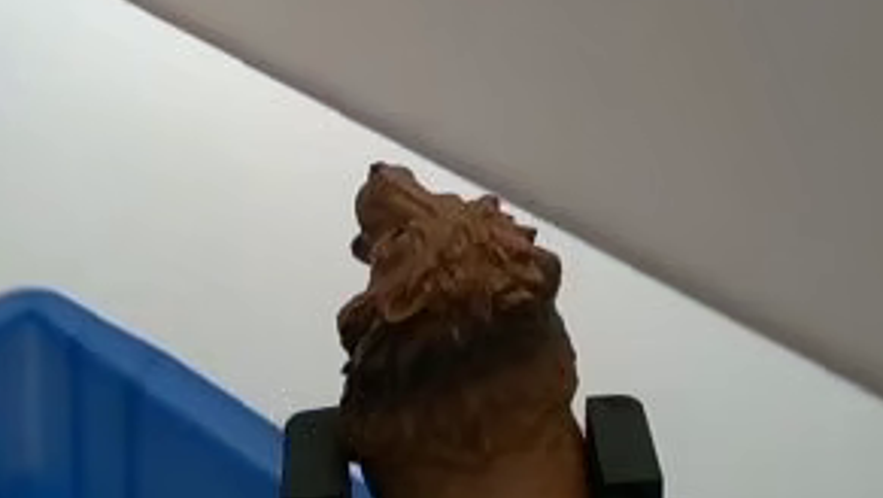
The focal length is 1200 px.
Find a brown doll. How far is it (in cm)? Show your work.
Location: (459, 432)
Edges: (350, 447), (573, 420)
Size in pixels = sqrt((573 - 350)**2 + (447 - 420)**2) = 225 px
Physical size ~ 3.0 cm
Distance = focal length * physical size / size in pixels = 1200 * 3.0 / 225 = 16.0 cm
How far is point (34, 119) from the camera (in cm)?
54.4
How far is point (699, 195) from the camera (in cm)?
50.5
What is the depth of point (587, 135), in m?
0.528
